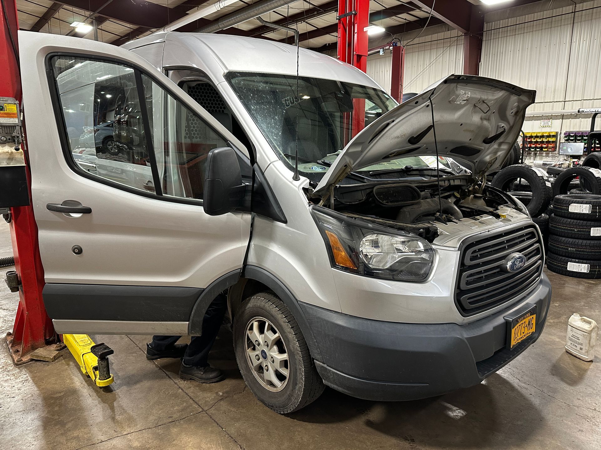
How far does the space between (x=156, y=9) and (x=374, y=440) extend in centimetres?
1127

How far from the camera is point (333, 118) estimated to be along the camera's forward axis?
257 centimetres

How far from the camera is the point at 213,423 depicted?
2117 millimetres

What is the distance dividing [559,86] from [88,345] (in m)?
11.8

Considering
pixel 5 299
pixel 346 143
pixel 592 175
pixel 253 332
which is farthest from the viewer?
pixel 592 175

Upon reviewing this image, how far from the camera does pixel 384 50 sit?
38.4 ft

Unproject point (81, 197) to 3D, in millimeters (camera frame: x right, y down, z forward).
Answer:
(-1038, -133, 1966)

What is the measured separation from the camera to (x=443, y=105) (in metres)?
1.90

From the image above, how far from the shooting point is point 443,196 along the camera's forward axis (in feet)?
8.20

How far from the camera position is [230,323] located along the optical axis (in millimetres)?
2547

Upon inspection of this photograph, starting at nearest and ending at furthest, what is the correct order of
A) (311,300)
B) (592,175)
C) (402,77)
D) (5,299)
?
(311,300)
(5,299)
(592,175)
(402,77)

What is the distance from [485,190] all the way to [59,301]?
8.64 feet

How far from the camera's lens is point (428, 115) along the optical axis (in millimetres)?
1894

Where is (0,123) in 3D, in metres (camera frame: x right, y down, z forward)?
(-1.66, -0.56, 2.30)

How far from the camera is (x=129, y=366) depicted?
106 inches

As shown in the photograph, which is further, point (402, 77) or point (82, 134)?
point (402, 77)

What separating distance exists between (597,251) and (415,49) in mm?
9772

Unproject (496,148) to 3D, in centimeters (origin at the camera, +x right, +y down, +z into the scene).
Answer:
(118, -46, 250)

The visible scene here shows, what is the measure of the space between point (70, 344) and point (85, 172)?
1.32m

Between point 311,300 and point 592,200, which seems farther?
point 592,200

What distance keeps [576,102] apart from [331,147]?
411 inches

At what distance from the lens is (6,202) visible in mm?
2250

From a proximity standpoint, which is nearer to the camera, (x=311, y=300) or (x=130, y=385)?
(x=311, y=300)
